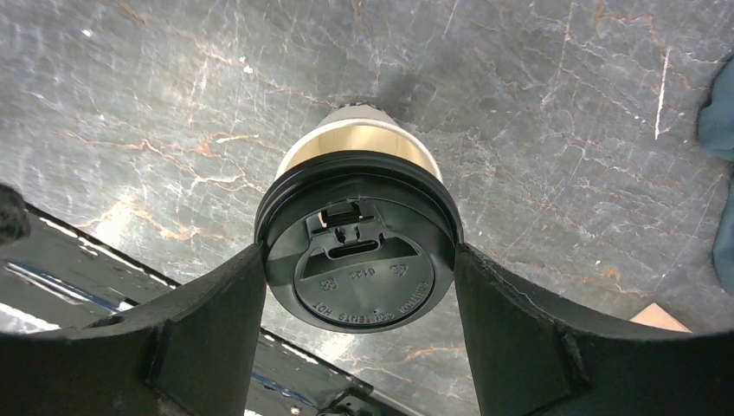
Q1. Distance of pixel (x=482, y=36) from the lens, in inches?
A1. About 10.4 inches.

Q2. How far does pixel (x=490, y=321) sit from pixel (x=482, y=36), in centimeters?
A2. About 22.5 centimeters.

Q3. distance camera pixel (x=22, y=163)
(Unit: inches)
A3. About 11.8 inches.

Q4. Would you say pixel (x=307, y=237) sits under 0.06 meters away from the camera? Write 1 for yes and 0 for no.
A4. 0

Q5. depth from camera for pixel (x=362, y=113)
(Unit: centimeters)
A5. About 22.7 centimeters.

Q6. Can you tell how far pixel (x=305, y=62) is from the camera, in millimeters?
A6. About 269 millimeters.

